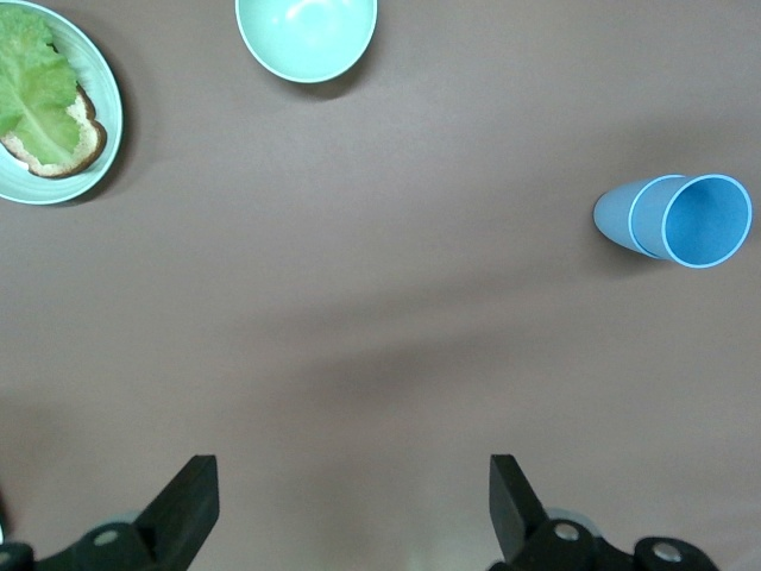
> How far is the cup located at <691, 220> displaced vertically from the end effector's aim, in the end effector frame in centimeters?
up by 10.5 centimeters
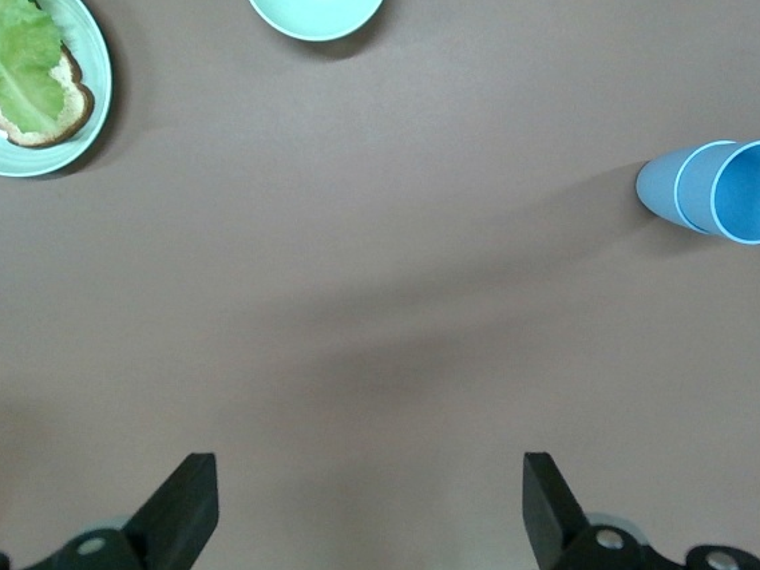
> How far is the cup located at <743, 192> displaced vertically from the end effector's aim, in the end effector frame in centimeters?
up by 10.3 centimeters
